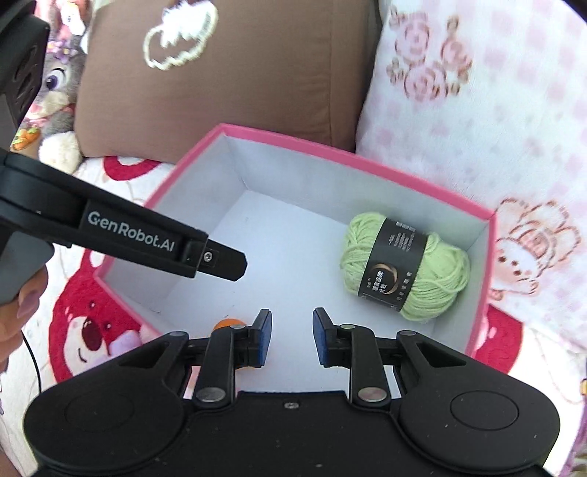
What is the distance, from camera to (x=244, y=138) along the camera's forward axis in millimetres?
275

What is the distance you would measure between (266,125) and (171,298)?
0.22 m

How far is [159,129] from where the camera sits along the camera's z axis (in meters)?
0.35

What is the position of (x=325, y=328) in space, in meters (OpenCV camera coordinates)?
(0.014, 0.030, 0.109)

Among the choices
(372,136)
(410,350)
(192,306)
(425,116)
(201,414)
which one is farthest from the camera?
(192,306)

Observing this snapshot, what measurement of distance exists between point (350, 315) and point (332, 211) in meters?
0.12

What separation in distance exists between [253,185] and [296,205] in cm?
6.2

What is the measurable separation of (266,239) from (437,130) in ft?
0.72

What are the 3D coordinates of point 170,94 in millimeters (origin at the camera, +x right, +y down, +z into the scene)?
(-159, -211, 290)

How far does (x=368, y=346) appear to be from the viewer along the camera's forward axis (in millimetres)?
84

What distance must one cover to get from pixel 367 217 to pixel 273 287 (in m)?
0.12

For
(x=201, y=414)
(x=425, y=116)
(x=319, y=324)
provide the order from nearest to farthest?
(x=201, y=414)
(x=319, y=324)
(x=425, y=116)

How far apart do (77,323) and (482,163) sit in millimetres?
513

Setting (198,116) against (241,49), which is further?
(198,116)

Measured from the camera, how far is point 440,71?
0.512ft

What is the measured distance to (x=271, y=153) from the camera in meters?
0.28

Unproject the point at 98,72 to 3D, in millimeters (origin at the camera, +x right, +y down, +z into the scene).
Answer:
(-368, -347, 334)

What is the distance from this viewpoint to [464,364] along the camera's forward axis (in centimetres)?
6.4

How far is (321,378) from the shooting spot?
0.777 ft

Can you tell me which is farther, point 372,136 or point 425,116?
point 372,136

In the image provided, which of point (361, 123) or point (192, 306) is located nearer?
point (361, 123)

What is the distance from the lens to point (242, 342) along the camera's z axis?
3.92 inches

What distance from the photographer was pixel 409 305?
0.22m
